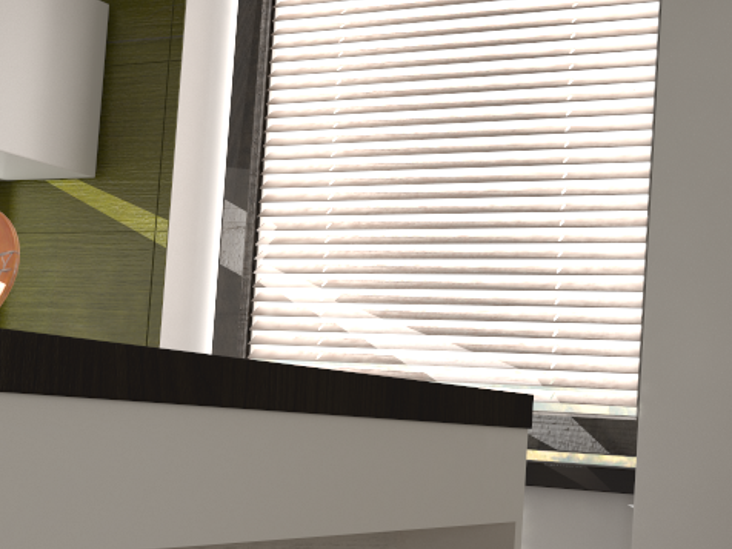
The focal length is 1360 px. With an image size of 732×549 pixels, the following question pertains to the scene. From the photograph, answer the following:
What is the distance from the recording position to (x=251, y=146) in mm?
3413

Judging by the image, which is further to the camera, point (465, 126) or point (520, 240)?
point (465, 126)

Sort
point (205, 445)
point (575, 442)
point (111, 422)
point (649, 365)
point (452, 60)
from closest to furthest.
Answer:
1. point (111, 422)
2. point (205, 445)
3. point (649, 365)
4. point (575, 442)
5. point (452, 60)

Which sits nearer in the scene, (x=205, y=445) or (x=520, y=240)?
(x=205, y=445)

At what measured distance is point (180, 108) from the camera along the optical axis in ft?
11.0

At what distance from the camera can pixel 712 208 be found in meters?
2.50

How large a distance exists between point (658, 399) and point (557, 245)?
10.5 m

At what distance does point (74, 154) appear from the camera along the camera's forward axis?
3.37 meters

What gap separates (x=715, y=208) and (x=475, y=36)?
34.5 ft

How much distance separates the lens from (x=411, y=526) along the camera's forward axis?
1.77m

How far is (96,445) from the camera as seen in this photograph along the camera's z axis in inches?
50.2

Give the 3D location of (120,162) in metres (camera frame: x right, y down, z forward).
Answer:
(-0.59, -0.27, 3.42)

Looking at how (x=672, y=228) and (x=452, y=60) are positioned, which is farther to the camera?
(x=452, y=60)

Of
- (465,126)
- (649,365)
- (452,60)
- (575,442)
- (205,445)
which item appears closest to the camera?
(205,445)

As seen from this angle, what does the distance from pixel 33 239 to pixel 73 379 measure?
7.77ft

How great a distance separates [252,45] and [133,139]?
38 cm

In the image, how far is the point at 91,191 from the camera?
11.3 feet

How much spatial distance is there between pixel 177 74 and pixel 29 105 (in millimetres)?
350

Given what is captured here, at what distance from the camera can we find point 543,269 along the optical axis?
9.83 feet

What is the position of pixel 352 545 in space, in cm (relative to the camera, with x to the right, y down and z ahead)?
(-2, 41, 203)

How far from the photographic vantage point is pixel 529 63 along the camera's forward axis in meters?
12.9

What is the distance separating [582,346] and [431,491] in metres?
1.19

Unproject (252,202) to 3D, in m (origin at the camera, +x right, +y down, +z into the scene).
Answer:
(-0.27, -0.18, 3.41)
